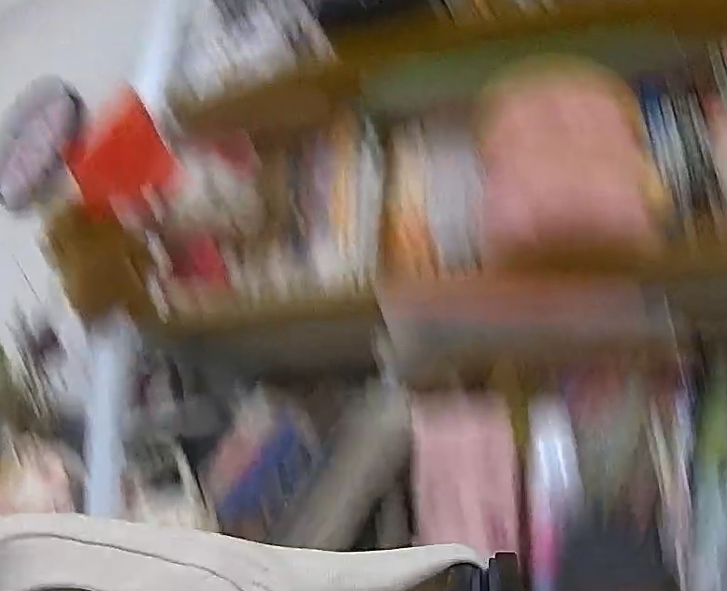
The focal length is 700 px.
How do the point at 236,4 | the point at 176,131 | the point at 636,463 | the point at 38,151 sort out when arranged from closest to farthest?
the point at 636,463 < the point at 176,131 < the point at 236,4 < the point at 38,151

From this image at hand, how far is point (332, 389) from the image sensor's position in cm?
70.6

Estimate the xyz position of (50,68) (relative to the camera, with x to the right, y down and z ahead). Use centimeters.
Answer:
(-95.3, -70.2, 189.9)

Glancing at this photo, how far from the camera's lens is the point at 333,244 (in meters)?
0.770

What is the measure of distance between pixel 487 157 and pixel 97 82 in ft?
4.883

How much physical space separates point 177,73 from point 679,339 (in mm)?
729

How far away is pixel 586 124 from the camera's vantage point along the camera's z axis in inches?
21.69

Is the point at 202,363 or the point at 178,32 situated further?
the point at 178,32

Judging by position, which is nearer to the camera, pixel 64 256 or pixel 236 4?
pixel 64 256

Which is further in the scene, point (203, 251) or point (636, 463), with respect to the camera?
point (203, 251)

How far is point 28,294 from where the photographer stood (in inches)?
62.87

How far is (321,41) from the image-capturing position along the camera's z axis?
793 mm

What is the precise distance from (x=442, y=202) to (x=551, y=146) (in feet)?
0.658

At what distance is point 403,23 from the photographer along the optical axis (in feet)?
2.364

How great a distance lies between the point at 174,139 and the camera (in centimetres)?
85.1

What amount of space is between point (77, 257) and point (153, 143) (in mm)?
163

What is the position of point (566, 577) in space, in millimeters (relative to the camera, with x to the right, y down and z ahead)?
(149, 210, 479)

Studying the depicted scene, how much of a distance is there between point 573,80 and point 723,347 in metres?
0.261

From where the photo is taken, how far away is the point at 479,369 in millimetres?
598

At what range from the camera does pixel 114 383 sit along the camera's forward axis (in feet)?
2.401

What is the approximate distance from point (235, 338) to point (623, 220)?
0.399 m

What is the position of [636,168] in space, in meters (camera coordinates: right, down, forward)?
(0.215, -0.107, 0.530)

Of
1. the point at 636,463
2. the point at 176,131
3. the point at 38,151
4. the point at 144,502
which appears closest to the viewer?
the point at 636,463
